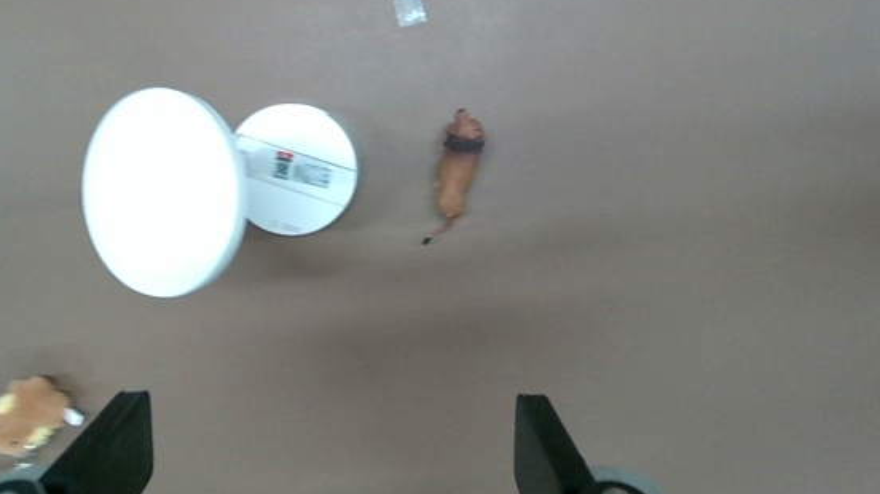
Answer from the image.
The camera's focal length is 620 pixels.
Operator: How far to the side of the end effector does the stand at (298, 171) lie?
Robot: Left: 5.8 cm
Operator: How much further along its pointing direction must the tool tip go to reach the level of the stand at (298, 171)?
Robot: About 39.0 cm
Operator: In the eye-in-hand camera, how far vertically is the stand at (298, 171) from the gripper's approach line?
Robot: Up: 3.1 cm
